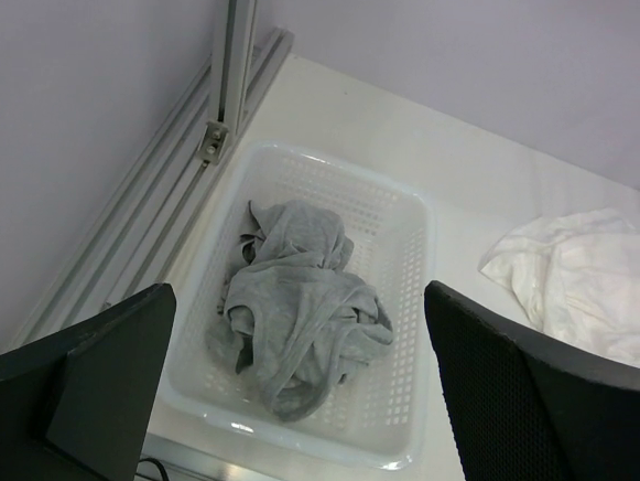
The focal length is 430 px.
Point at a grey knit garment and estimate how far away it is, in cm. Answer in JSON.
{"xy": [303, 323], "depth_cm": 42.0}
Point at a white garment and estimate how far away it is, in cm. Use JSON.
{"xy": [570, 268], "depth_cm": 69.0}
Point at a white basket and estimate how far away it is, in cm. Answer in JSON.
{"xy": [369, 419], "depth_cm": 47.6}
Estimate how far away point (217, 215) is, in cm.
48.5
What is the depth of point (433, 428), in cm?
51.9
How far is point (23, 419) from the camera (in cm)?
7.0
